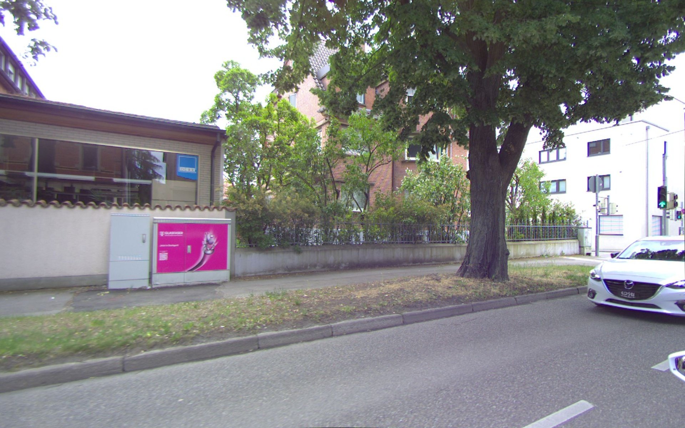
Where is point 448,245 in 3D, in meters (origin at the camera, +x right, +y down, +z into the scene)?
(4.02, 1.09, 13.66)

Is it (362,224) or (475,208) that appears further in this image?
(362,224)

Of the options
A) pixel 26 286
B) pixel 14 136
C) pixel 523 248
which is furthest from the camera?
pixel 523 248

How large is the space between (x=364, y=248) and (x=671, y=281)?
7.45 meters

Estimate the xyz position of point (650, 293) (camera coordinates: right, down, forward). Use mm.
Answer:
(5389, 1312, 6207)

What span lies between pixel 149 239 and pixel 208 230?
1274 mm

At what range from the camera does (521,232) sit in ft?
54.8

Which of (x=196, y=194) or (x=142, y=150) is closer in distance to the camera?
(x=196, y=194)

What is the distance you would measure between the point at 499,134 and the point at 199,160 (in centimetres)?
889

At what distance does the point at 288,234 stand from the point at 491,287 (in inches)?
233

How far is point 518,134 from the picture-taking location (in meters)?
8.55

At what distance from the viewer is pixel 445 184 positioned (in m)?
14.4

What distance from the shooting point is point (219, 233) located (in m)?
8.63

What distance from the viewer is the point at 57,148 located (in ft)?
38.8

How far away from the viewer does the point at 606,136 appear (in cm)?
2882

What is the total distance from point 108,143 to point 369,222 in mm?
7984

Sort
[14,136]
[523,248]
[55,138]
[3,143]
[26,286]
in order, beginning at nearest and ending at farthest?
[26,286] < [55,138] < [14,136] < [3,143] < [523,248]

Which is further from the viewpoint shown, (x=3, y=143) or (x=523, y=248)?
(x=523, y=248)

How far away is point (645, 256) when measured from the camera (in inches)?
276

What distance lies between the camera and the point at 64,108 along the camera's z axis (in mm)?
8875

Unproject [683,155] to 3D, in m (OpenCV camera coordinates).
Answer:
(31.37, -5.45, 32.53)

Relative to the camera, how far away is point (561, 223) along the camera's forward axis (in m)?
18.6

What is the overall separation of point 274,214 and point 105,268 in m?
4.14
